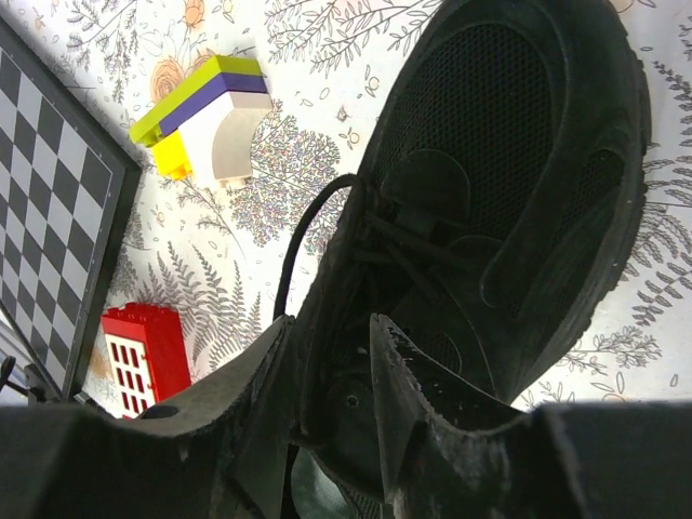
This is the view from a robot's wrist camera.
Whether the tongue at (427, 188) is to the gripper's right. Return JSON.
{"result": true}

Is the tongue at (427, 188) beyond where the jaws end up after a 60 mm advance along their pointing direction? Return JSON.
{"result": false}

